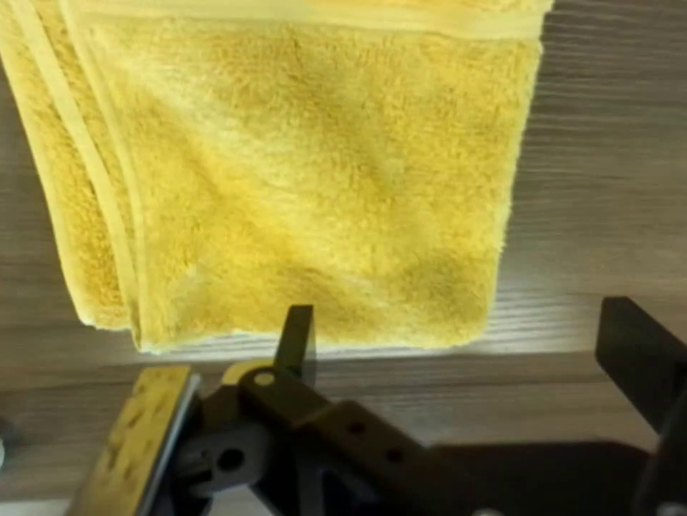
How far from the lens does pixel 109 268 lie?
0.207 m

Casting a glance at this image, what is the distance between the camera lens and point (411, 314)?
0.700 feet

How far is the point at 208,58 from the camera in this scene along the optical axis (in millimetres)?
169

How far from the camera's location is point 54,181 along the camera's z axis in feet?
0.626

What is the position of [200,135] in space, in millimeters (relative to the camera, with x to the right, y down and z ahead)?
(-47, -41, 180)

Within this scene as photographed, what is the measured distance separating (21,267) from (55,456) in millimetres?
121

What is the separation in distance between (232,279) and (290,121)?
6.7 cm

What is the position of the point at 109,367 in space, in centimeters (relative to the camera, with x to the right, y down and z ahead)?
(-11.2, 5.2, 26.2)

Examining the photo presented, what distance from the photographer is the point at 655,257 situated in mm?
237

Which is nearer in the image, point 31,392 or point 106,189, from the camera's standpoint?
point 106,189

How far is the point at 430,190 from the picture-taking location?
0.193 metres

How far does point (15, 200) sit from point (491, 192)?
0.598ft

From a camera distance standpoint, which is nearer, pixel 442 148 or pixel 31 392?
pixel 442 148

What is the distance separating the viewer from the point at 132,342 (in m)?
0.255

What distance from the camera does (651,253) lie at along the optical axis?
0.772ft

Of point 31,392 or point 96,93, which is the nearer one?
point 96,93

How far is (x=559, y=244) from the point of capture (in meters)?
0.231

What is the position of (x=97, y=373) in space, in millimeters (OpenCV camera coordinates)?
(-118, 55, 263)

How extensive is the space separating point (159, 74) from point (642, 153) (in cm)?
18.4

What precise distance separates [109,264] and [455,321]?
5.38 inches

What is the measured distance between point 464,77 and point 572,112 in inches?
2.12
